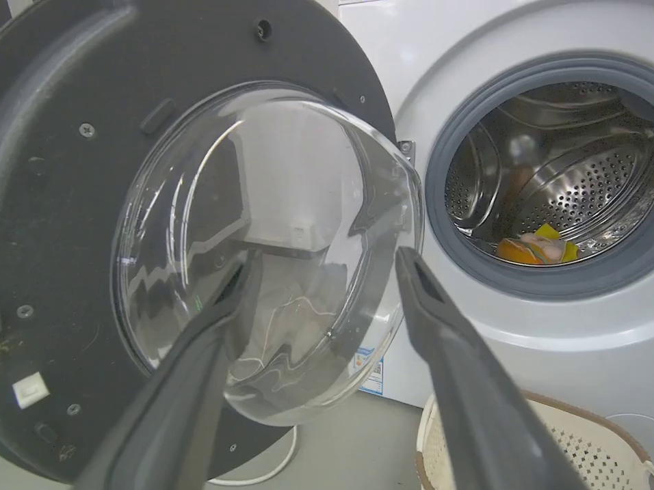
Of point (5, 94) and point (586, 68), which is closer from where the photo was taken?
point (5, 94)

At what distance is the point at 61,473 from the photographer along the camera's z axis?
8.46 inches

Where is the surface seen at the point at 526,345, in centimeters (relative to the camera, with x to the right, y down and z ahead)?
(32.1, 16.3, 53.0)

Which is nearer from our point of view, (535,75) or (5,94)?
(5,94)

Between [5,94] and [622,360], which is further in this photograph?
[622,360]

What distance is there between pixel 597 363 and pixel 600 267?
5.94 inches

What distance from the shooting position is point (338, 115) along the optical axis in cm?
28.0

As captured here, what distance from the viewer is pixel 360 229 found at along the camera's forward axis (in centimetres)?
32.8

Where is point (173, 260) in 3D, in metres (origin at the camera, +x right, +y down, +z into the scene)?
(-0.101, 0.011, 0.220)

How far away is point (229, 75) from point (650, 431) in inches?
30.39

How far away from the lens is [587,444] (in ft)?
1.666

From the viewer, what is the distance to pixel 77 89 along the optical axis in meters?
0.178

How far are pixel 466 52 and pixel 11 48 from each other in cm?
44.9

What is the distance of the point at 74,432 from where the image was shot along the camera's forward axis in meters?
0.215

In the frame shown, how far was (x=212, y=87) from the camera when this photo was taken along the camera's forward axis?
235 millimetres

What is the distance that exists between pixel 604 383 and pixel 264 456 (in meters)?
0.597

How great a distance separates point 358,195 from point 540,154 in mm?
651

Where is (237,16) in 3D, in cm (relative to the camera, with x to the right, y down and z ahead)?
(-6.5, -16.7, 23.6)

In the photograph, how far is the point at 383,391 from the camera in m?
0.697

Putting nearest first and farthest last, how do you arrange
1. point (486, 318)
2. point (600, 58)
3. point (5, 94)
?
point (5, 94), point (600, 58), point (486, 318)

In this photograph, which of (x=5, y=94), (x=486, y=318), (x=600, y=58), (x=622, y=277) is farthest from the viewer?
(x=486, y=318)

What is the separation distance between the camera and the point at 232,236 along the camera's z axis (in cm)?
24.6
